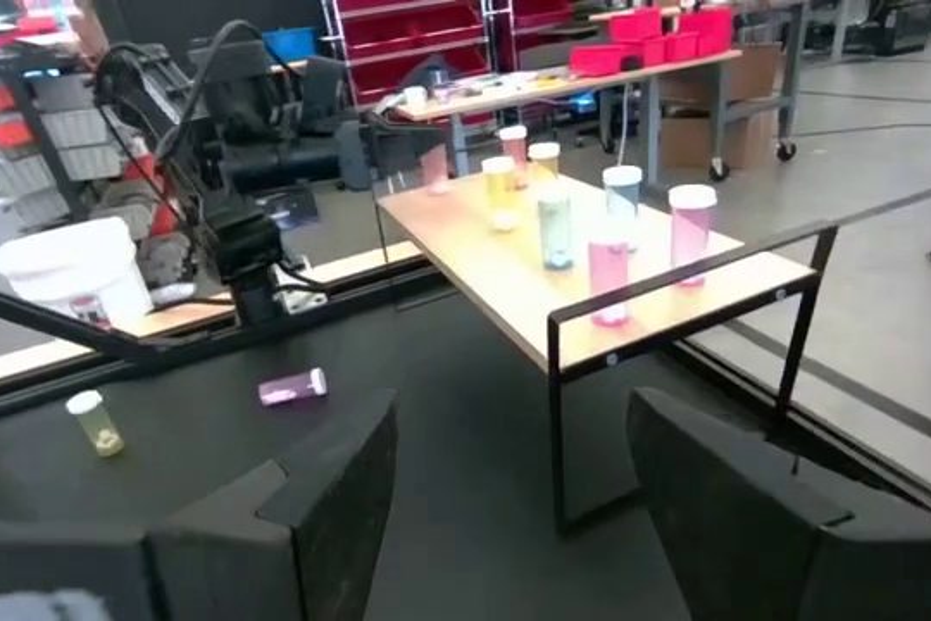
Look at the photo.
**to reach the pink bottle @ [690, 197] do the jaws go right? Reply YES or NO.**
YES

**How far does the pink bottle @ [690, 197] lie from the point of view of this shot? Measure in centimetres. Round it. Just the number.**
35

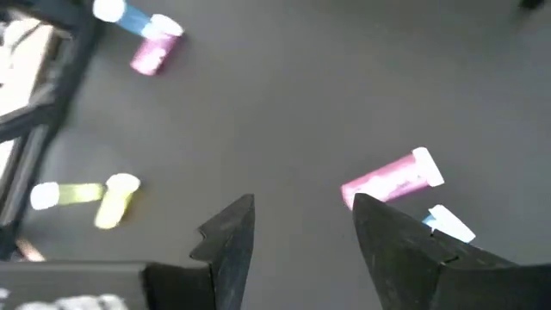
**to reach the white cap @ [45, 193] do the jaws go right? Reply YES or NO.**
NO

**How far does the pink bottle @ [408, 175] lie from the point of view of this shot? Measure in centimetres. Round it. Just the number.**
19

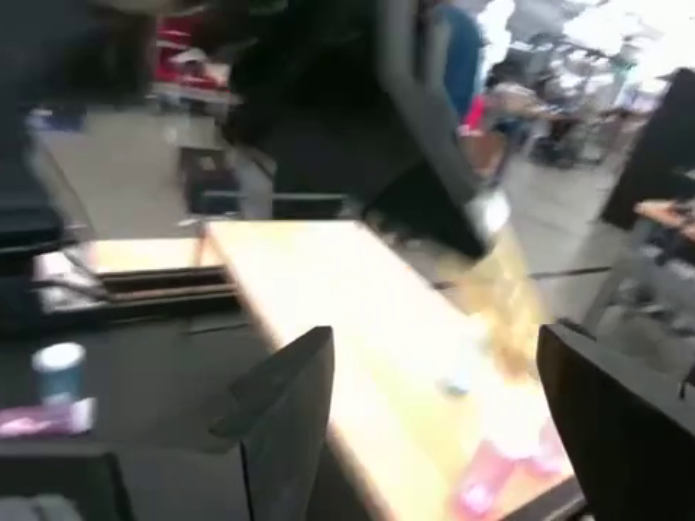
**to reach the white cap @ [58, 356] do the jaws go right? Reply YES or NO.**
NO

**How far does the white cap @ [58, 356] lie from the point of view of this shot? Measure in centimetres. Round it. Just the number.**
39

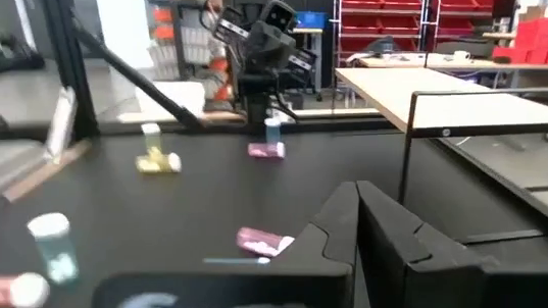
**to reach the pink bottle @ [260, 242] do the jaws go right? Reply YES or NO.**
NO

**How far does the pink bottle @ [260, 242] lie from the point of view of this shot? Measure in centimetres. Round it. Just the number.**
36

